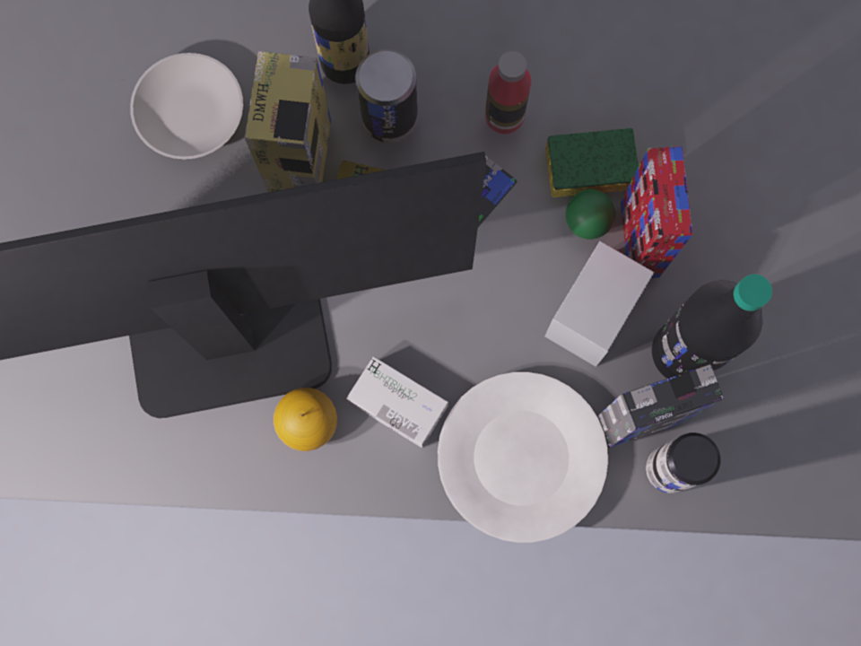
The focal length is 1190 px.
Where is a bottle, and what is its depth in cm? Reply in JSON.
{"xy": [508, 93], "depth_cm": 129.5}
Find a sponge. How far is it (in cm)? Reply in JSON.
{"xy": [591, 161], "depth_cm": 135.9}
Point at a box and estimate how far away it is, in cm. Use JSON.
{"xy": [659, 405], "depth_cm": 115.2}
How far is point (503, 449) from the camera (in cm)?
132.3
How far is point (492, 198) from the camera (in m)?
1.386
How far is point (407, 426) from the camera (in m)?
1.298
